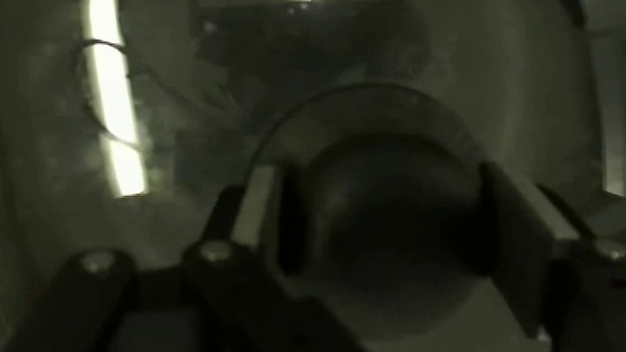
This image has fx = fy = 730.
distance from the spot at (404, 105) to the black knob located at (390, 191) is roughly 1 inch
The estimated depth of the black knob located at (390, 191) from the camera is 6 inches.
From the viewpoint of this photo, the spot at (292, 185) is 6 inches away.
